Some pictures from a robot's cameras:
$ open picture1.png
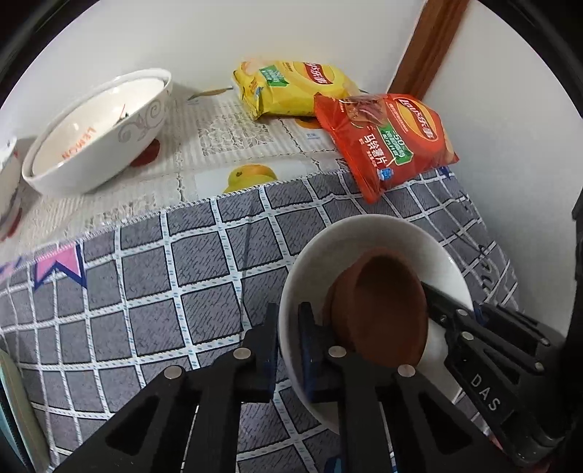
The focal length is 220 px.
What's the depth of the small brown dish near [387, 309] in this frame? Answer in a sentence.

The range from the camera to the small brown dish near [387, 309] is 11.5 centimeters.

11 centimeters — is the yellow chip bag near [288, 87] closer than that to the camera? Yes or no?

No

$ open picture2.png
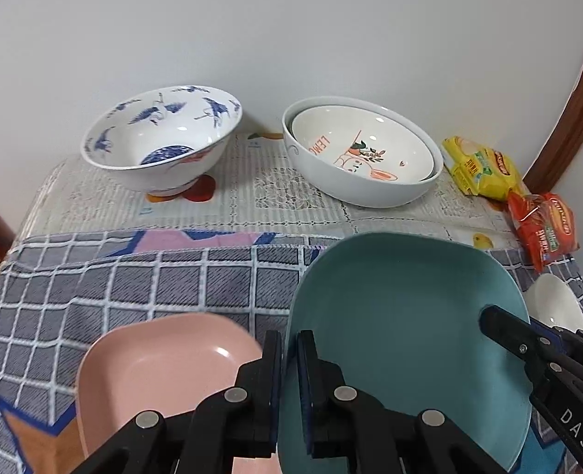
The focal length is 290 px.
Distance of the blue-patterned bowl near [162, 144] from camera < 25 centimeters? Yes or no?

No

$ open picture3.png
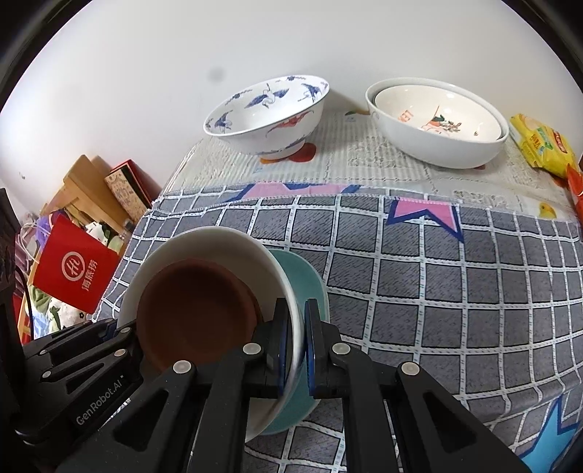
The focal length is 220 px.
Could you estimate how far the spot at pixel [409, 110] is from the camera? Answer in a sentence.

Looking through the camera, the spot at pixel [409, 110] is about 26.1 centimeters away.

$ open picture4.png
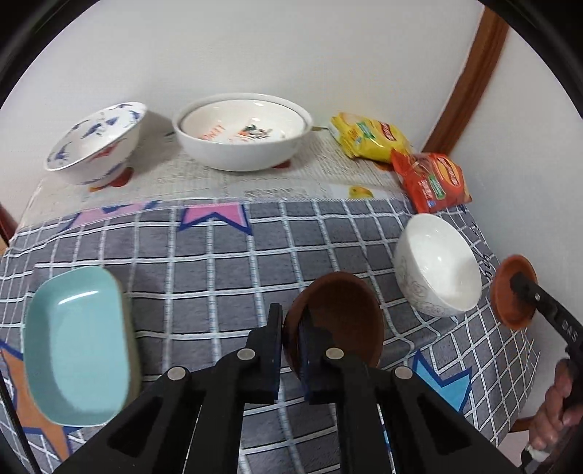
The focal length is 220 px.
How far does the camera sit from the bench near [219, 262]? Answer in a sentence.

The z-distance from the camera to the bench near [219, 262] is 21.1 centimeters.

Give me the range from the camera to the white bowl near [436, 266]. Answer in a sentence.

The range from the camera to the white bowl near [436, 266] is 23.4 centimeters.

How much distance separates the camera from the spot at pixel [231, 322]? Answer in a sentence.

The z-distance from the camera to the spot at pixel [231, 322] is 18.3 centimeters.

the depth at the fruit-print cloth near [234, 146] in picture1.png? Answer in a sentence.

The scene depth at the fruit-print cloth near [234, 146] in picture1.png is 20.4 centimeters.

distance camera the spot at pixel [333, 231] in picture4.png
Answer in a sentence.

The estimated depth of the spot at pixel [333, 231] in picture4.png from the camera is 25.2 centimeters.

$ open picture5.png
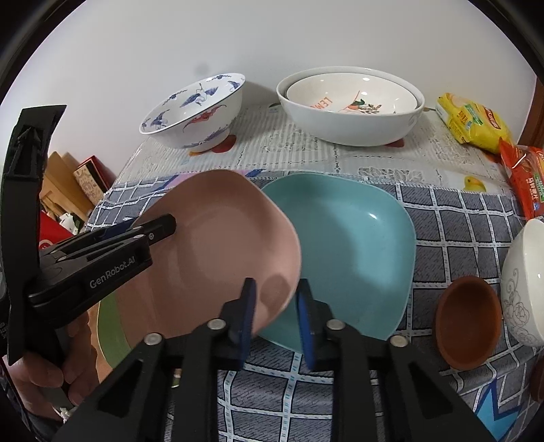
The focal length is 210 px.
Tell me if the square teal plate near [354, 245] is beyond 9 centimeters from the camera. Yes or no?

Yes

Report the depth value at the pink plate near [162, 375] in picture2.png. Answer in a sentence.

Judging by eye, the pink plate near [162, 375] in picture2.png is 17.0 centimeters from the camera.

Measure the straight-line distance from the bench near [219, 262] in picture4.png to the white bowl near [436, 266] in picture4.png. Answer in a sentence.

In the real scene, the bench near [219, 262] in picture4.png and the white bowl near [436, 266] in picture4.png are separated by 25.3 centimeters, point to point.

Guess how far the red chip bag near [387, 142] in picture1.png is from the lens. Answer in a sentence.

The distance from the camera to the red chip bag near [387, 142] in picture1.png is 16.9 centimeters.

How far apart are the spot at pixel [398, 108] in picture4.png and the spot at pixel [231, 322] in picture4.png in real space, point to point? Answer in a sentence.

The 3D distance between the spot at pixel [398, 108] in picture4.png and the spot at pixel [231, 322] in picture4.png comes to 55.3 centimeters.

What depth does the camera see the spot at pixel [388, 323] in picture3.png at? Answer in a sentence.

The camera sees the spot at pixel [388, 323] in picture3.png at a depth of 15.8 centimeters.

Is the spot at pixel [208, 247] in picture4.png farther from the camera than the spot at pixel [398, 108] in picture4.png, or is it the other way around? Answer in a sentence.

Of the spot at pixel [208, 247] in picture4.png and the spot at pixel [398, 108] in picture4.png, the camera is farther from the spot at pixel [398, 108] in picture4.png.

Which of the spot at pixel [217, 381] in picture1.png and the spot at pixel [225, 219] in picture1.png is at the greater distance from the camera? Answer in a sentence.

Of the spot at pixel [217, 381] in picture1.png and the spot at pixel [225, 219] in picture1.png, the one farther from the camera is the spot at pixel [225, 219] in picture1.png.

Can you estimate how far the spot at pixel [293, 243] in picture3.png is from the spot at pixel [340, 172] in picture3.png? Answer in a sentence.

As the crow flies, the spot at pixel [340, 172] in picture3.png to the spot at pixel [293, 243] in picture3.png is 11.3 centimeters.

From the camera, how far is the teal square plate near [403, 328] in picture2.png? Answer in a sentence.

The teal square plate near [403, 328] in picture2.png lies at roughly 14.6 centimeters from the camera.

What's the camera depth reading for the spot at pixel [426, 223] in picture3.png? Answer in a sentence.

Looking through the camera, the spot at pixel [426, 223] in picture3.png is about 18.7 centimeters away.

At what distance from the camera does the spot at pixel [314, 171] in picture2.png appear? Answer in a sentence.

Seen from the camera, the spot at pixel [314, 171] in picture2.png lies at a depth of 27.5 centimeters.

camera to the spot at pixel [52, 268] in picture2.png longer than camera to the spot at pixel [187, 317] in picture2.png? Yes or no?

Yes

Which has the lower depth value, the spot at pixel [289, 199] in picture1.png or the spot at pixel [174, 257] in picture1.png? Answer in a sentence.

Looking at the spot at pixel [289, 199] in picture1.png and the spot at pixel [174, 257] in picture1.png, the camera sits closer to the spot at pixel [174, 257] in picture1.png.

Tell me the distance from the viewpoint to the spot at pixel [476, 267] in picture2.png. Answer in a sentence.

The spot at pixel [476, 267] in picture2.png appears at a camera distance of 14.6 centimeters.

